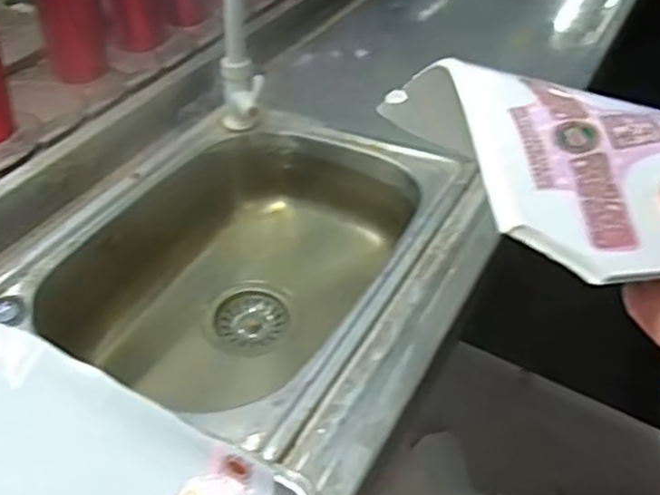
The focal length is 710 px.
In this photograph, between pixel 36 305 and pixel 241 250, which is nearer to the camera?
pixel 36 305

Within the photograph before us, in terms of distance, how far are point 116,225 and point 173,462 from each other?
31.9 cm

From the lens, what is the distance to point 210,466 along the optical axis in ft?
1.644

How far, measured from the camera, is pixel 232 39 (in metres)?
0.842

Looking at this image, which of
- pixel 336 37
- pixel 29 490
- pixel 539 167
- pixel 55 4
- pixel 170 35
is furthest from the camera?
pixel 336 37

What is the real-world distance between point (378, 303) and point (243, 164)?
31.0cm

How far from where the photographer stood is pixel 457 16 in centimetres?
135.5

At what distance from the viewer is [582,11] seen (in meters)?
1.361

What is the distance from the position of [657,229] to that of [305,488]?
0.280 meters

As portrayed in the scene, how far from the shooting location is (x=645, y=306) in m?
0.342

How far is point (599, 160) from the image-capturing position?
0.360 metres

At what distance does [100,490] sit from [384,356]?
0.792 ft

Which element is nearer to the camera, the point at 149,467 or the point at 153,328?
the point at 149,467

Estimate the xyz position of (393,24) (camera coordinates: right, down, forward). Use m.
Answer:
(0.116, -0.410, 1.303)

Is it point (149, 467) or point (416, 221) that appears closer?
point (149, 467)

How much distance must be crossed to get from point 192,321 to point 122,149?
0.826 feet

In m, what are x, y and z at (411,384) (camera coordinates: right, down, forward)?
(0.063, 0.107, 0.570)

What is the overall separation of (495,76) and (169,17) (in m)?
0.795

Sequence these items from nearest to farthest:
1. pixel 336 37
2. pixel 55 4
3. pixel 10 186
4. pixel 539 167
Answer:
1. pixel 539 167
2. pixel 10 186
3. pixel 55 4
4. pixel 336 37

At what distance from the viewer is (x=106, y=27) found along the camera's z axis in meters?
0.962

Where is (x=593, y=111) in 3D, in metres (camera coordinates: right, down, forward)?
(0.138, -0.072, 0.379)

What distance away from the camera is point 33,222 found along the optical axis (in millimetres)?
768

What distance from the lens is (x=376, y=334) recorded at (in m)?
0.614
